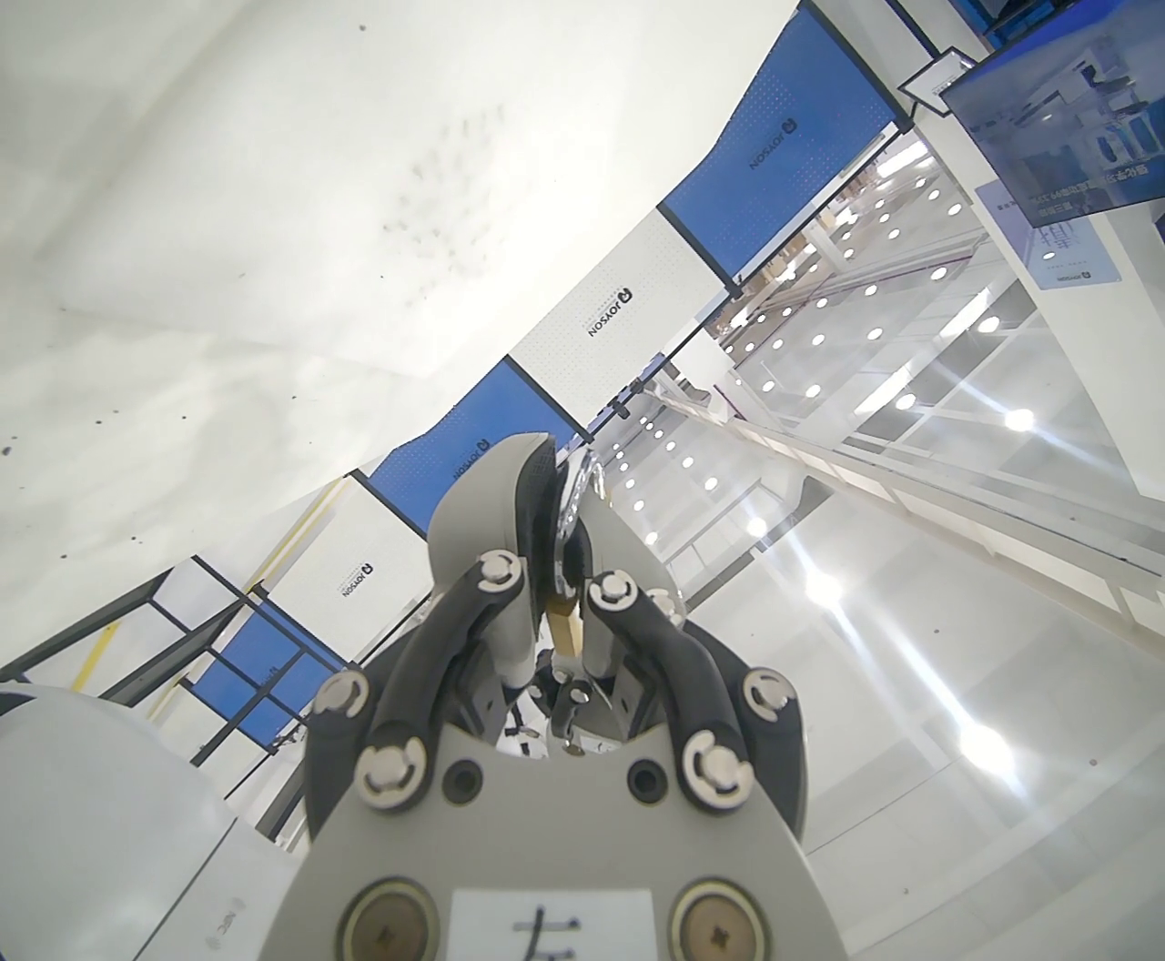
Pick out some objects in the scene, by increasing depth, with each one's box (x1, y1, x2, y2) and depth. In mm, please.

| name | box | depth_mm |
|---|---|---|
| black metal frame | [99, 600, 244, 707] | 1595 |
| blue partition panel | [664, 8, 901, 277] | 2645 |
| white partition panel | [512, 210, 723, 424] | 3049 |
| blue partition panel | [370, 359, 575, 533] | 3648 |
| white partition panel | [270, 490, 431, 659] | 4345 |

